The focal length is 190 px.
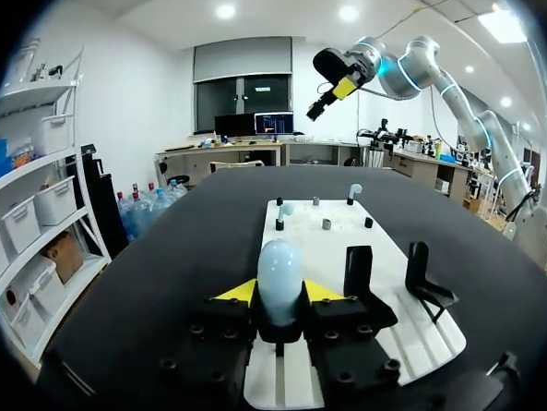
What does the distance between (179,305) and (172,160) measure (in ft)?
10.434

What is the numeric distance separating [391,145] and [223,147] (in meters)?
1.902

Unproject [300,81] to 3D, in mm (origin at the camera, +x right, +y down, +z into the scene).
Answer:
(388, -1862, 2479)

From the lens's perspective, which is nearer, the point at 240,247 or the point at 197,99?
the point at 240,247

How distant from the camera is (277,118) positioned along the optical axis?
2.517 meters

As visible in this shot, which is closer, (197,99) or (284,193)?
(284,193)

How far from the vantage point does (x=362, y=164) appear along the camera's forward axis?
2490mm

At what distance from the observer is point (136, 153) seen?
1815 millimetres

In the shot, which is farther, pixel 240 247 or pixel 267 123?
pixel 267 123

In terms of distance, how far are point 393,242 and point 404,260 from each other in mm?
36

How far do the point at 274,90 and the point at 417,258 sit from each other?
3.102 metres

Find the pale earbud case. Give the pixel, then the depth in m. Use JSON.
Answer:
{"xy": [279, 271], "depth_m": 0.086}

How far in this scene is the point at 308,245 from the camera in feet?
0.683

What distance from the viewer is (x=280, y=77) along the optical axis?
8.329ft

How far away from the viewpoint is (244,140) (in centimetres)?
265.0

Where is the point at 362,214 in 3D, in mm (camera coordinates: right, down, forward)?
(135, 14, 274)

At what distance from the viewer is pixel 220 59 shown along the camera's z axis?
236.3 centimetres

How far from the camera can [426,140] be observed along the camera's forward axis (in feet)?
6.530
